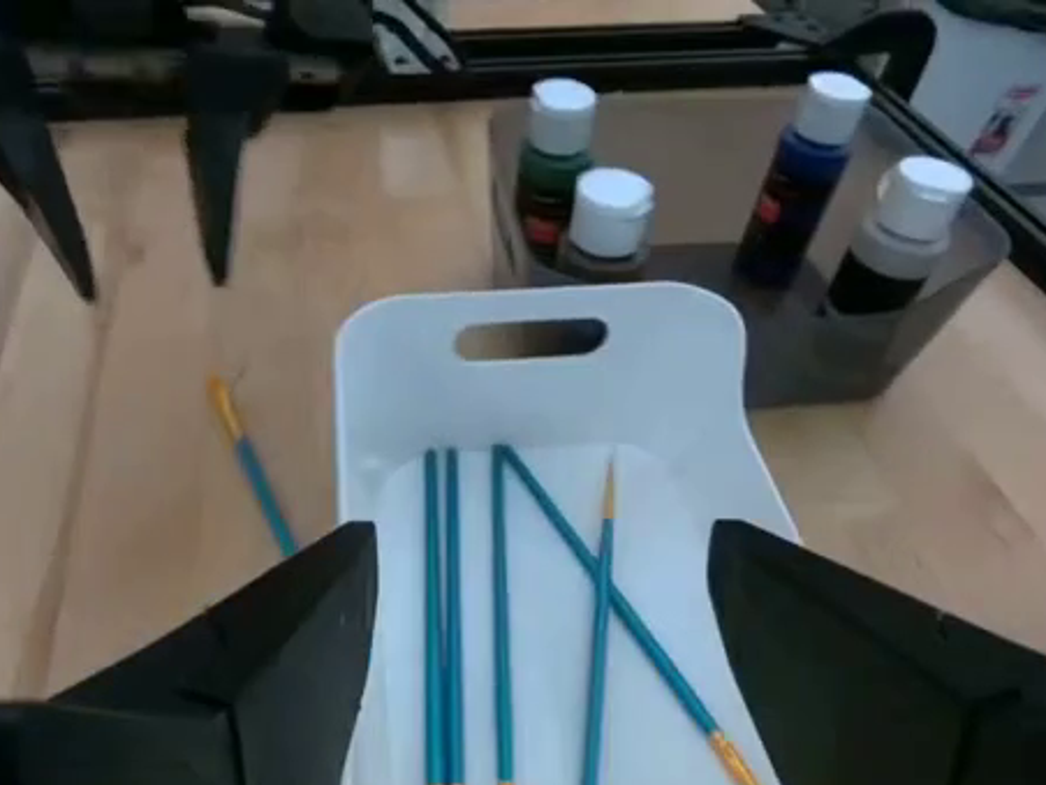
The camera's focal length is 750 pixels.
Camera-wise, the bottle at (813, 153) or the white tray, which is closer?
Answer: white tray
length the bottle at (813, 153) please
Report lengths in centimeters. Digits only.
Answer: 10.1
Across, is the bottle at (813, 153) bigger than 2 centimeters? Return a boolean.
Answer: True
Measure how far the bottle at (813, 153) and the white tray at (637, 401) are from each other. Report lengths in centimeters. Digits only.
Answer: 15.5
